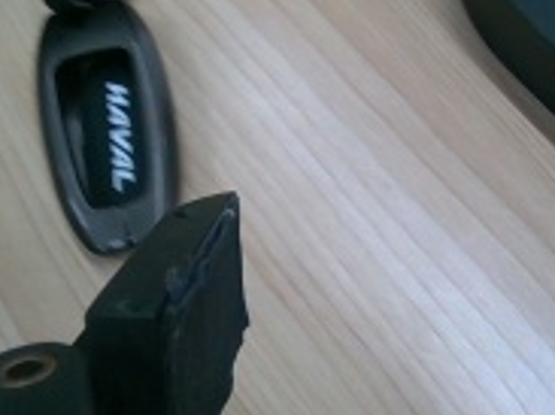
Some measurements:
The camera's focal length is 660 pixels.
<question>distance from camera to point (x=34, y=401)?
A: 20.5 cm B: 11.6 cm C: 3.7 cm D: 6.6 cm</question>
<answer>D</answer>
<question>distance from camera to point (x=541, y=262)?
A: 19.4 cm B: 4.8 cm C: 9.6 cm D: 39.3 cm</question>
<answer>A</answer>
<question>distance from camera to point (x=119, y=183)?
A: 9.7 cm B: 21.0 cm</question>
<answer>B</answer>
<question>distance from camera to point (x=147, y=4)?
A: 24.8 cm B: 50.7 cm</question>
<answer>A</answer>
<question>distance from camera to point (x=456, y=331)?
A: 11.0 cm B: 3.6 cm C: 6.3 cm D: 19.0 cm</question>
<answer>D</answer>
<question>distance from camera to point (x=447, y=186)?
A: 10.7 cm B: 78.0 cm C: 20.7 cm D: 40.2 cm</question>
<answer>C</answer>
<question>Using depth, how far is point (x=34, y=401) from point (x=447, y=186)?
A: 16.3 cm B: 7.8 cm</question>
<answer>A</answer>
